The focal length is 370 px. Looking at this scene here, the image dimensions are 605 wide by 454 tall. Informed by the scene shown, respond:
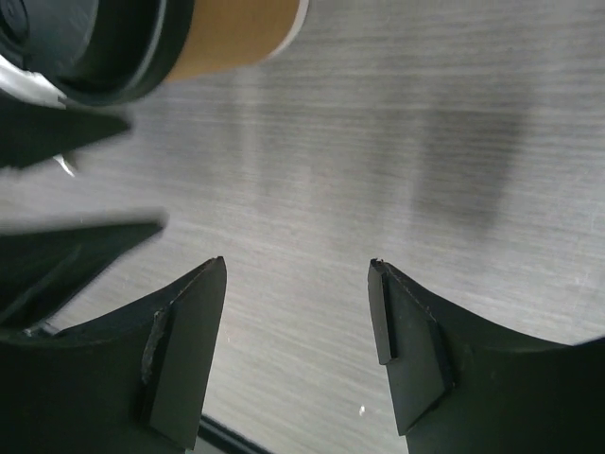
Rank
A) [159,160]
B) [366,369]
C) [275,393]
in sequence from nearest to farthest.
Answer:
[366,369] < [159,160] < [275,393]

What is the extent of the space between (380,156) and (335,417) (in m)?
0.186

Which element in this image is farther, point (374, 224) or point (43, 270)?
point (374, 224)

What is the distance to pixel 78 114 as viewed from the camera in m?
0.179

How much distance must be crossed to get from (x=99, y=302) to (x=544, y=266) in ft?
1.252

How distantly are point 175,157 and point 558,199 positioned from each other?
0.213m

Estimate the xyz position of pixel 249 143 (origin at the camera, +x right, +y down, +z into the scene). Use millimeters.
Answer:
(-31, -47, 211)

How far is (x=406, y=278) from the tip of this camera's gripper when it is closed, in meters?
0.045

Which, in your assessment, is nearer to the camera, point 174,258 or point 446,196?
point 446,196

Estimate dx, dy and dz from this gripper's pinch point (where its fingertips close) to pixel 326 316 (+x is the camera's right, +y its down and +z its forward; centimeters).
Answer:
(1.7, 3.7, 7.8)

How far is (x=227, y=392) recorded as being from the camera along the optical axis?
314mm

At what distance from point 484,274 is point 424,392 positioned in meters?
0.102

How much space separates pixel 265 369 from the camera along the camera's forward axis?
276 mm

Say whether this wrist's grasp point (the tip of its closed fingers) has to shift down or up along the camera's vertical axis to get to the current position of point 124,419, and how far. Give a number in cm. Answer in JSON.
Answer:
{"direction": "down", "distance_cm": 1.9}

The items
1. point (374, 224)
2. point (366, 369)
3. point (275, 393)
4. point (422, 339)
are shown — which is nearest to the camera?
point (422, 339)

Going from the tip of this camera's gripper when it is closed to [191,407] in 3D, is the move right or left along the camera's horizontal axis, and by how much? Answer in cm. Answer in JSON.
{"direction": "left", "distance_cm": 3.1}

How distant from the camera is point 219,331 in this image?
0.287 metres

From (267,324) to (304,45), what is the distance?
0.176m

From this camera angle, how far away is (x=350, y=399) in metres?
0.243

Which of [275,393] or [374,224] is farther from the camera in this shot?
[275,393]

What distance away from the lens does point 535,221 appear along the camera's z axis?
152mm

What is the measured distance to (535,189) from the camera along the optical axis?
5.83 inches

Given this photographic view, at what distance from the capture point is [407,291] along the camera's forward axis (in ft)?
0.352

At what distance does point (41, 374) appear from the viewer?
0.049m

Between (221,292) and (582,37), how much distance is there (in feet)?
0.519

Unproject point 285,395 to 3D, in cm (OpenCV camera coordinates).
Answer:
(-1.3, 12.6, 27.5)

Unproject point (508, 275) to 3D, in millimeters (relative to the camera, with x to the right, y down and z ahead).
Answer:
(92, 22, 165)
